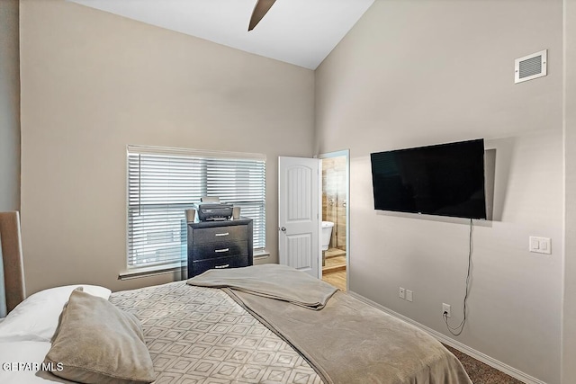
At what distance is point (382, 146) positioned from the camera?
334 centimetres

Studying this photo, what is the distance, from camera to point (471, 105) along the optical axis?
2.50 meters

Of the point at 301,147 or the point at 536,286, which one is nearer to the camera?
the point at 536,286

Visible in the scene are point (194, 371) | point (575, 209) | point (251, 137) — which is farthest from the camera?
point (251, 137)

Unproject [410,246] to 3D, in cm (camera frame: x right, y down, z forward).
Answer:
(132, 59, 303)

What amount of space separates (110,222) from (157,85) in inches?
63.9

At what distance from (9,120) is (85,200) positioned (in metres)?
0.91

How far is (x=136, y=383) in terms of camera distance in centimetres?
108

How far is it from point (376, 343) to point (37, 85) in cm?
357

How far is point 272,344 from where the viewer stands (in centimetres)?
138

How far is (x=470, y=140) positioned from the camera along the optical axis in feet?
7.78

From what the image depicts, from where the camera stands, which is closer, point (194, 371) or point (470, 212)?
point (194, 371)

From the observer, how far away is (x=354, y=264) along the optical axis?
3801 mm

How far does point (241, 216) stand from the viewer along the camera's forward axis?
3900 mm

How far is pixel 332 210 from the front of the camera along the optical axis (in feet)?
20.1

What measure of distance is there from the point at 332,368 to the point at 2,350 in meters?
1.27

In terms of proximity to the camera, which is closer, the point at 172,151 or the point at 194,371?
the point at 194,371

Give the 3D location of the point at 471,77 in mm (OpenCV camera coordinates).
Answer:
(1624, -1014, 2496)

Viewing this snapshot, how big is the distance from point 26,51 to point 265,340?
132 inches

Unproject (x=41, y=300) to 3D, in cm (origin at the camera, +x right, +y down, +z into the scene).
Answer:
(-135, 60, 154)

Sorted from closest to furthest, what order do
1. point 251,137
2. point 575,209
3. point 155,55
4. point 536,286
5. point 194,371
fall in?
point 194,371 → point 575,209 → point 536,286 → point 155,55 → point 251,137

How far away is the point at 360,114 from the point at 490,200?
184 cm

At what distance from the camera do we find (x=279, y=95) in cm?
412
